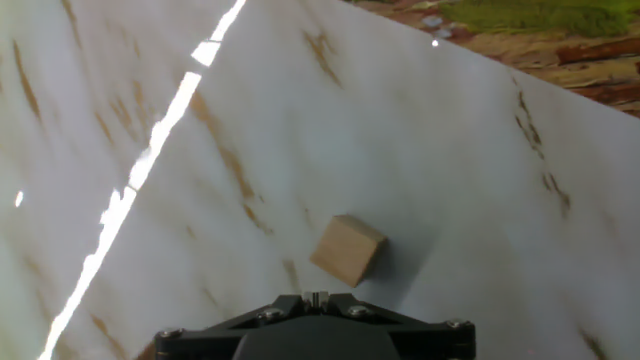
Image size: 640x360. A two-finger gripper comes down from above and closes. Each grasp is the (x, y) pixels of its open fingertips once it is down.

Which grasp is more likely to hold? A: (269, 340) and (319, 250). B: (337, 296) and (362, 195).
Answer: B

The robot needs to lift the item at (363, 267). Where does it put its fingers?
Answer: [[316, 224], [391, 270]]

